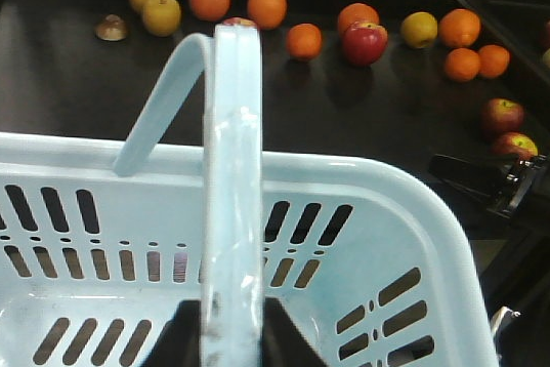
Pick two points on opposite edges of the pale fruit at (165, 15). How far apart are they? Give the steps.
Real size ≈ 8.0 cm
Edges: (141, 15), (180, 15)
Apparent size = 180 − 141 = 39 px
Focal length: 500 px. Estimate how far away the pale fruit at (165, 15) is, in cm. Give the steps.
Depth = focal length × real size / apparent size = 500 × 8.0 / 39 = 102.6 cm
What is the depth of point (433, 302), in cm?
23.0
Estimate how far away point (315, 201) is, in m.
0.25
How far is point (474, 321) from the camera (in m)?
0.21
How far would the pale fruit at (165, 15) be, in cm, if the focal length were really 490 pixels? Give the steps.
Depth = focal length × real size / apparent size = 490 × 8.0 / 39 = 100.5 cm
